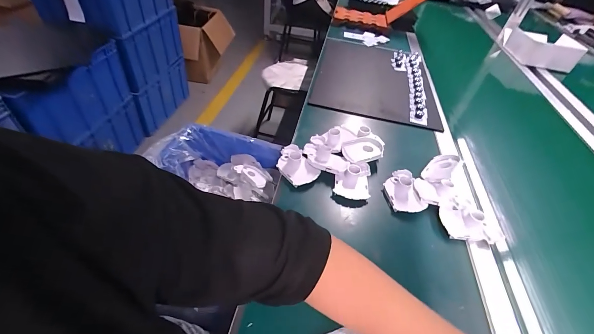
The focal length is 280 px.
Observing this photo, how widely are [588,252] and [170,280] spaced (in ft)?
6.117

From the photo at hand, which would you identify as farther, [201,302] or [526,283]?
[526,283]

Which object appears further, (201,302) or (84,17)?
(84,17)

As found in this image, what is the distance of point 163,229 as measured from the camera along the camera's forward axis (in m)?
0.189

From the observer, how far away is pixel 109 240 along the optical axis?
0.164m

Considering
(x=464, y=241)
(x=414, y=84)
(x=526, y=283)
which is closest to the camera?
(x=464, y=241)

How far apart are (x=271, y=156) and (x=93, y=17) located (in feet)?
3.060

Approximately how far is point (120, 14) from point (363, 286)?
1.333 metres

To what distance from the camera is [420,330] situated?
0.258 m

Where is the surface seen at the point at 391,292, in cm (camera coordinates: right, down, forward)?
(9.1, 12.2, 27.0)

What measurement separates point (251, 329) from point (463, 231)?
388mm

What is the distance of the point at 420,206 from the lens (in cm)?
51.8

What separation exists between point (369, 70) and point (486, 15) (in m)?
1.126

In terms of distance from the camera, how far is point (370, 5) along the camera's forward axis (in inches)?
50.82

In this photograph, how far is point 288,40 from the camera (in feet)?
8.289

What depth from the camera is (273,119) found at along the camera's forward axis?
6.211ft

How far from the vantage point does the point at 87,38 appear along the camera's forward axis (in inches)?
42.89

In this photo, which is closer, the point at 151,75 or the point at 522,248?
the point at 151,75

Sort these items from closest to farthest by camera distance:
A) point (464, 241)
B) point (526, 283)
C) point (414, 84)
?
1. point (464, 241)
2. point (414, 84)
3. point (526, 283)

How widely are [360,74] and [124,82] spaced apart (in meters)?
1.064

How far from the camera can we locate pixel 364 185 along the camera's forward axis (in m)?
0.539

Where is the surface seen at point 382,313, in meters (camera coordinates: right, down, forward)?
(0.082, 0.142, 0.269)

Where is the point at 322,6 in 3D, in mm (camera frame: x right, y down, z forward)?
(169, -1082, 1874)
